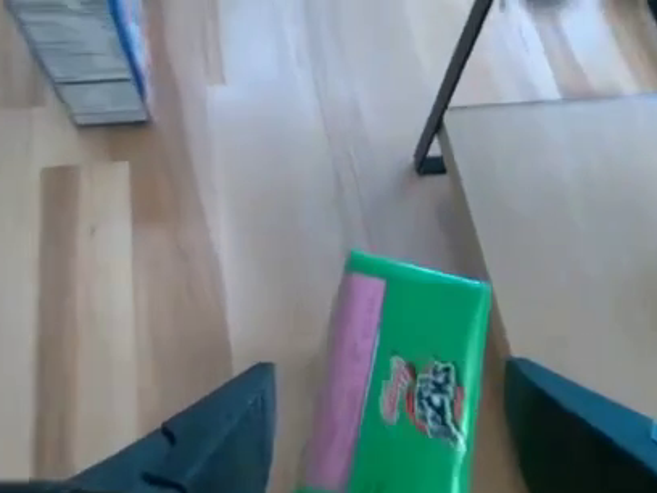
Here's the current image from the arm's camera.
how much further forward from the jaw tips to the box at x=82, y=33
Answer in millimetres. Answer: roughly 152 millimetres
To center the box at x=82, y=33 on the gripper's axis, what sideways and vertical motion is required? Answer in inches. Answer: 4.9 inches left and 3.2 inches up
